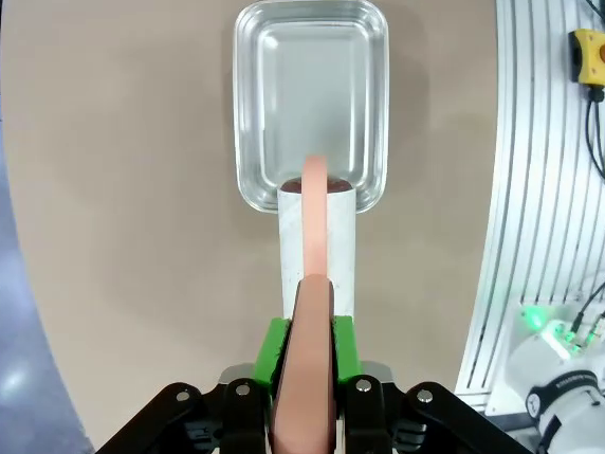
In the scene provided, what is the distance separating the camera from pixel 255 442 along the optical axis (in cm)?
8.2

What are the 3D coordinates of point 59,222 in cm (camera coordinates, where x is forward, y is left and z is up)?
(42.1, 30.8, 0.7)

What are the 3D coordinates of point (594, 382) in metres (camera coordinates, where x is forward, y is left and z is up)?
(0.427, -0.444, -0.232)

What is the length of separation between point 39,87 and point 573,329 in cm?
84.9

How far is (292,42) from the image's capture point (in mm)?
328

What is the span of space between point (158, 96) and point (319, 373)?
34.9 centimetres

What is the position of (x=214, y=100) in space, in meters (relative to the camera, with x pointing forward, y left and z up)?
(0.364, 0.088, 0.127)

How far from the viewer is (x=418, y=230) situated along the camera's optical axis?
38.4cm

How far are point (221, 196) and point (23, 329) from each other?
6.216 ft

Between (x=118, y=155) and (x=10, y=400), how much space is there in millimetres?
2530

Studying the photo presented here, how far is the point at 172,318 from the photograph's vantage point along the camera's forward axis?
0.443m

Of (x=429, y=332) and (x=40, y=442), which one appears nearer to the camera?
(x=429, y=332)

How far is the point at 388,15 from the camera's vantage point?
0.324m

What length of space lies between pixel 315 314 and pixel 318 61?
27.4 centimetres

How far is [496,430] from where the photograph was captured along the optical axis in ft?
0.268

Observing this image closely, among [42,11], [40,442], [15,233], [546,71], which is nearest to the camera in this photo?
[42,11]

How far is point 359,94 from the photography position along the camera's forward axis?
1.148 ft

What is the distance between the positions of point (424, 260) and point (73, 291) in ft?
1.460

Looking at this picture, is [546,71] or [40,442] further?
[40,442]

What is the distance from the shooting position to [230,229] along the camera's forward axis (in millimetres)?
402

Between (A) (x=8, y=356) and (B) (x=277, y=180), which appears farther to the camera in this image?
(A) (x=8, y=356)

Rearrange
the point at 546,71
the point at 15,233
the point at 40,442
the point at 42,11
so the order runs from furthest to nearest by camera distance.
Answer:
the point at 40,442
the point at 15,233
the point at 546,71
the point at 42,11

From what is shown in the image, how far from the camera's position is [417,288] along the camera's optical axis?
15.85 inches
